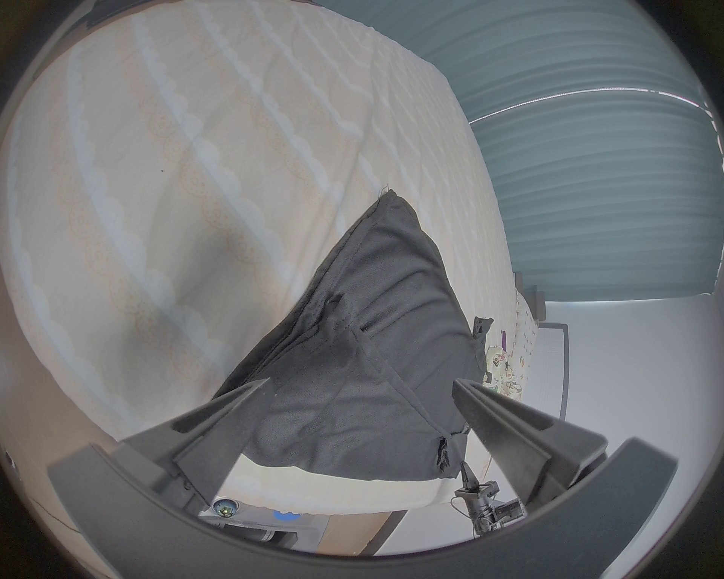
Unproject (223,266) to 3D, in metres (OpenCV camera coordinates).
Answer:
(-0.089, -0.015, 0.110)

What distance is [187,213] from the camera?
9.4 centimetres

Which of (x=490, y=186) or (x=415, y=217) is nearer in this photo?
(x=415, y=217)

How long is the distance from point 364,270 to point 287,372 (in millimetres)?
115

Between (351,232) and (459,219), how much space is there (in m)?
0.338

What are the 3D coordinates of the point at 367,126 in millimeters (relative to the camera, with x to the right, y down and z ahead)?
(7, -213, 211)

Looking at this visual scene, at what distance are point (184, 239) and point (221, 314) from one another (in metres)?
0.053

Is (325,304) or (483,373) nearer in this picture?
(325,304)

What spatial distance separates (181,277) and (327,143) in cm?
17.6

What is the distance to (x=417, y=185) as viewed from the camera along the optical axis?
28.3cm

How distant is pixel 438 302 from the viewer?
303mm

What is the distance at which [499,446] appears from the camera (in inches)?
1.99

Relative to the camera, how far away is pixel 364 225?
19.2 cm

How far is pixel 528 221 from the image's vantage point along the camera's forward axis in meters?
1.197

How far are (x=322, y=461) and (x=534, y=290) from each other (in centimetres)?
225.4

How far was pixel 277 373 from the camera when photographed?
0.120 metres

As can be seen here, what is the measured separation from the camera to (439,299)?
11.92 inches

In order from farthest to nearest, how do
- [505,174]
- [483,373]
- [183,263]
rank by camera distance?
[505,174], [483,373], [183,263]

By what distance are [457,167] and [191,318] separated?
0.616 m

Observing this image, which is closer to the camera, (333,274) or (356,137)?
(333,274)

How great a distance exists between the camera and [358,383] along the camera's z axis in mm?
174

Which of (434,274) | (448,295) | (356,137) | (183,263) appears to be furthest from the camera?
(448,295)

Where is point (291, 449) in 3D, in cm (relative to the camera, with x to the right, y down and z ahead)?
(-5.4, 12.4, 12.1)
